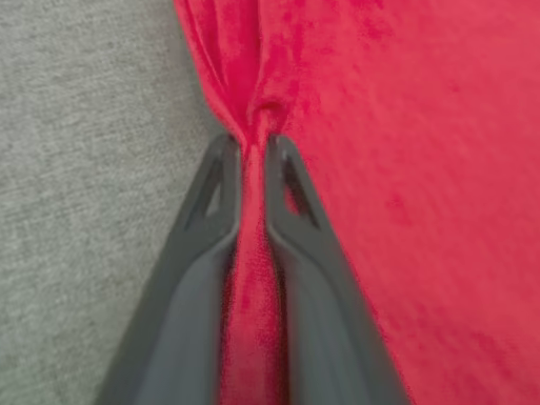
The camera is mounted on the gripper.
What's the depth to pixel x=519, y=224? Depth: 4.5 in.
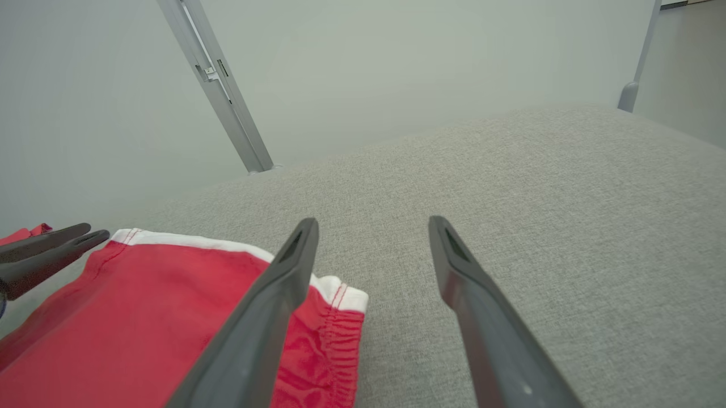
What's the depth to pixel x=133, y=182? Depth: 28.3 in.
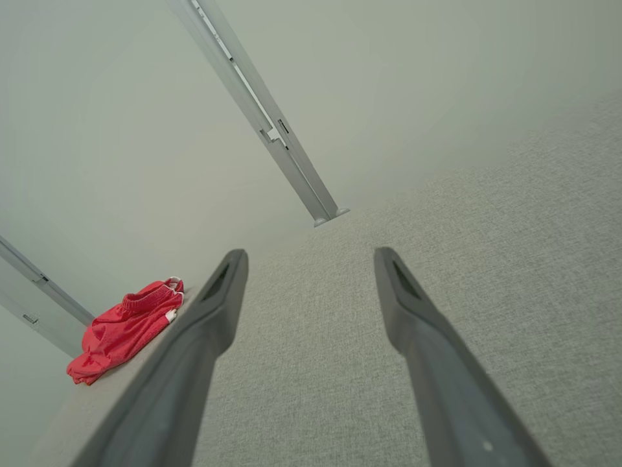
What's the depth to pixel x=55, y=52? Depth: 26.9 in.
